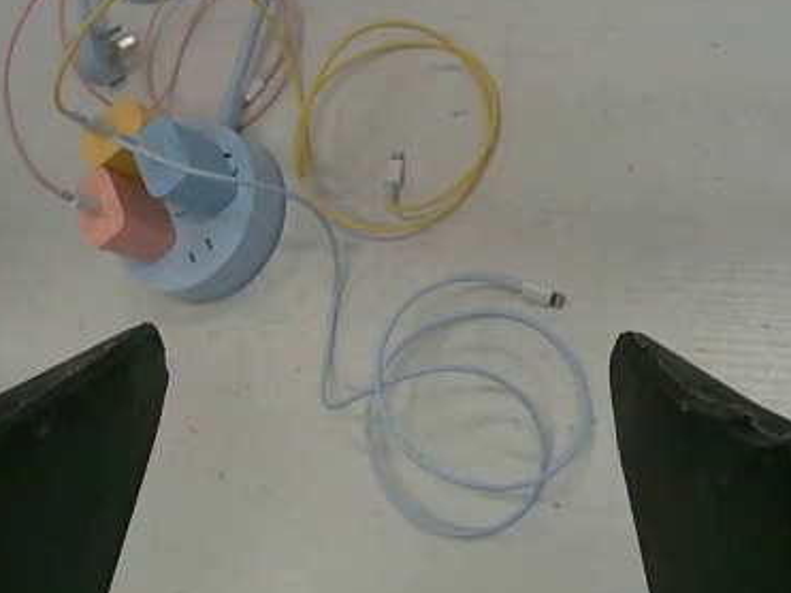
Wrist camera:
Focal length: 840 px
### If you nudge a selection box from the white connector at (531, 293) to the yellow plug at (128, 116) on this image using arrow keys, do you press right or left?
left

### Which way would a fan aimed from the white connector at (531, 293) at the yellow plug at (128, 116) push the air, left or right as seen by the camera?
left

